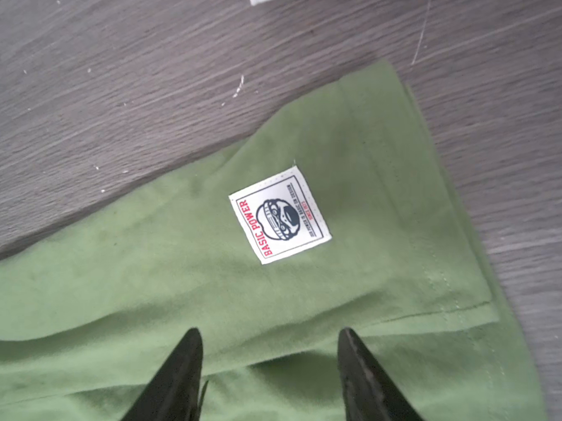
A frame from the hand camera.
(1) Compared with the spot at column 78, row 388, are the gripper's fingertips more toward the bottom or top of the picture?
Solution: top
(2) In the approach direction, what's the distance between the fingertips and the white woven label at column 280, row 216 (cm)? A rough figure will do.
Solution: roughly 6 cm
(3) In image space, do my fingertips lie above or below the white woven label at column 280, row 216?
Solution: below
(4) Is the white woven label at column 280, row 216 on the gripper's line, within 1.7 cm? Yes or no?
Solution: yes
